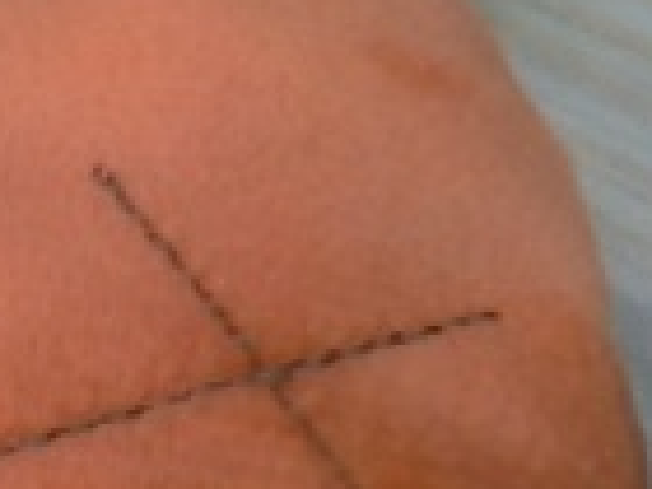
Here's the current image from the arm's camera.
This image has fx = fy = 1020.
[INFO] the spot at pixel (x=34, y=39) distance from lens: 0.070 m.
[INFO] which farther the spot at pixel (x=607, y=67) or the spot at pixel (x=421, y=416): The spot at pixel (x=607, y=67).
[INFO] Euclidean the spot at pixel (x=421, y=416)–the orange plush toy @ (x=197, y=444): 0.015 m.
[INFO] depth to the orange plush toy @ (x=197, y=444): 0.064 m.
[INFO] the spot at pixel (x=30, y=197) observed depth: 0.065 m.
